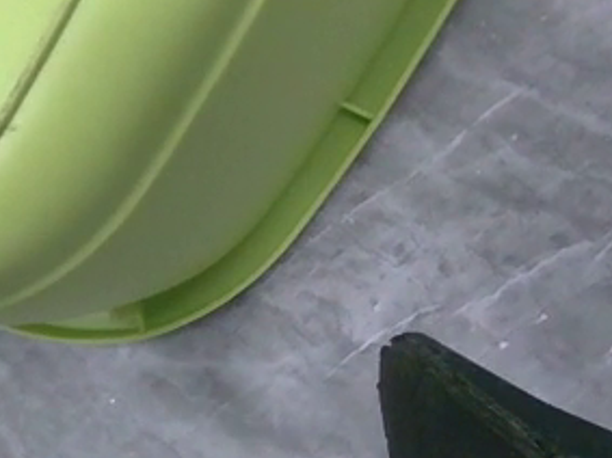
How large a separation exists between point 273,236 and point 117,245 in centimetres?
5.8

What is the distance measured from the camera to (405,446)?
0.458ft

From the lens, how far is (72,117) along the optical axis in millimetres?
116

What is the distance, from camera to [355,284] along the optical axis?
195 millimetres

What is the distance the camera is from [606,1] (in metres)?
0.180

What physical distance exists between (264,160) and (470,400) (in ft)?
0.229

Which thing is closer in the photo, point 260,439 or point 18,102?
point 18,102

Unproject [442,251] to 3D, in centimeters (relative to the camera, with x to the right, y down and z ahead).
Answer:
(2.6, 0.4, 19.1)

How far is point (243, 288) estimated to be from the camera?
19.5cm

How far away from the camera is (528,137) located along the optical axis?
0.608 ft

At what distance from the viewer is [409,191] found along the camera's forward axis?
0.190 metres

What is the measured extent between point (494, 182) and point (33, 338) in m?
0.105

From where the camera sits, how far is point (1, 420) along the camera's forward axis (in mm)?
213

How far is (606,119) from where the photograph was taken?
0.600 feet

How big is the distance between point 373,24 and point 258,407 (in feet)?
0.274

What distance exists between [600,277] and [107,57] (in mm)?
112

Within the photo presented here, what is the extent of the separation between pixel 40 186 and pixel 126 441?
10.5cm

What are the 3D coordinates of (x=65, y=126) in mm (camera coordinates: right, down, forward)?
(-31, -13, 116)

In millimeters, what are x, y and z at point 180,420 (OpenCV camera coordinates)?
(-28, 42, 206)
